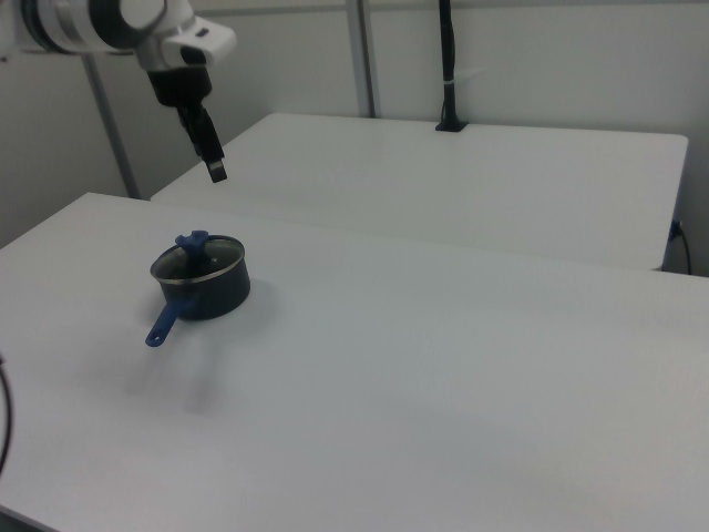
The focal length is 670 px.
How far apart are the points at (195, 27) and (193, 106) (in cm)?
10.2
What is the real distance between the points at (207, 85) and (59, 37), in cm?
20.1
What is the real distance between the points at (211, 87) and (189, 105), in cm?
4.3
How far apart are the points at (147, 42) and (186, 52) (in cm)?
4.9
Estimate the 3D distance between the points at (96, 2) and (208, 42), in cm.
14.7
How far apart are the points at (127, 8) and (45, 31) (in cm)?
10.0
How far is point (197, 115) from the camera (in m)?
0.90
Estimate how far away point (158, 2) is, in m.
0.77
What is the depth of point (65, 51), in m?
0.78
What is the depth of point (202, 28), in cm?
84.5
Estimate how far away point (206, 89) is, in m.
0.90
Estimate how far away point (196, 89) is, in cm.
88.3
